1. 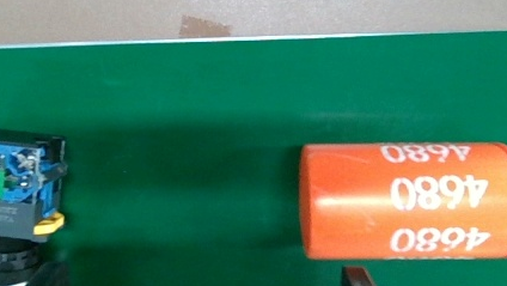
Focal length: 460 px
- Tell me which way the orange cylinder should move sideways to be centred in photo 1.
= left
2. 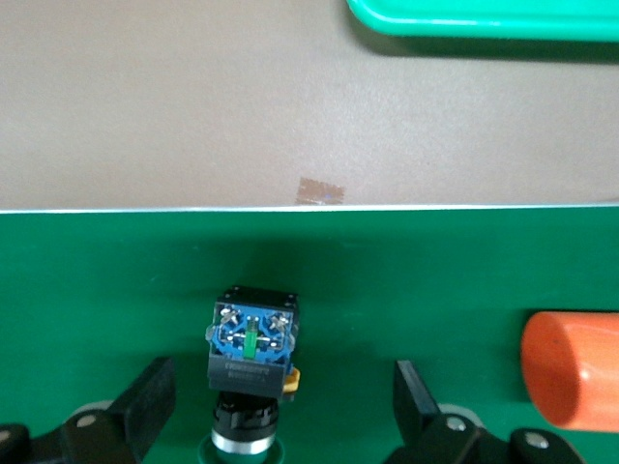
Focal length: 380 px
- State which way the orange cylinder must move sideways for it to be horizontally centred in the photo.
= left
